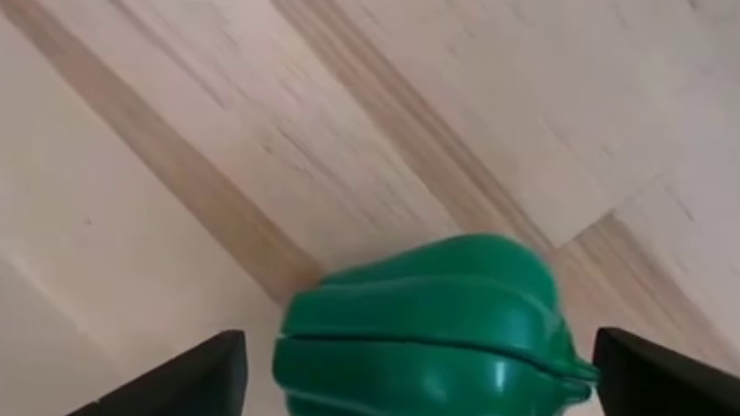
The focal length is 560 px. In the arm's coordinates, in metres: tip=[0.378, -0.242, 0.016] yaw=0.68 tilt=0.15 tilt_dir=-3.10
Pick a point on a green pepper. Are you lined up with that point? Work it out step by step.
Green pepper: pixel (430, 370)
Where the gripper would land: (430, 353)
Error right in the picture ≈ 0.001 m
Error up in the picture ≈ 0.007 m, after correcting for the viewing angle (in raw pixels, the point is below the landing spot)
Picture right, in the arm's axes = (cos(yaw), sin(yaw)) = (cos(0.68), sin(0.68)) = (0.778, 0.629)
Picture up, in the arm's axes = (-sin(yaw), cos(yaw)) = (-0.629, 0.778)
Move = error right × picture right + error up × picture up = 0.001 × (0.778, 0.629) + 0.007 × (-0.629, 0.778) = (-0.004, 0.006) m
Target = tip + move = (0.378, -0.242) + (-0.004, 0.006) = (0.374, -0.236) m
Length of the move = √((-0.004)² + 0.006²) = 0.007 m
Lined up (within 0.02 m)? 0.007 < 0.02, so yes
